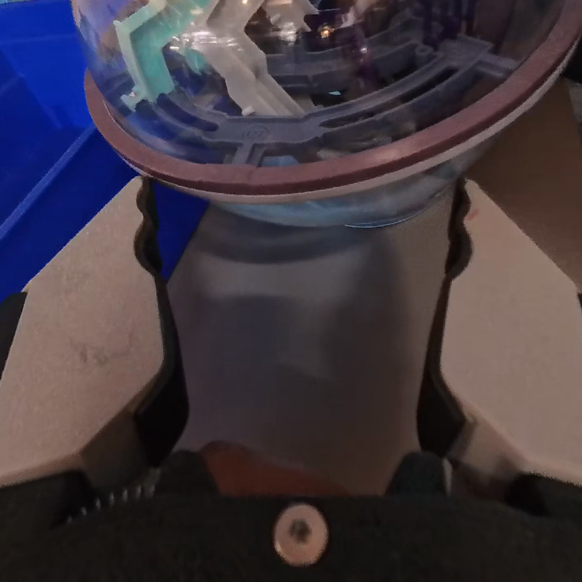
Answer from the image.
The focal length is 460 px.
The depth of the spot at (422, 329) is 207 millimeters.
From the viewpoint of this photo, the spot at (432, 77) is 91 millimeters away.
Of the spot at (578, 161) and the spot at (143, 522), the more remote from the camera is the spot at (578, 161).
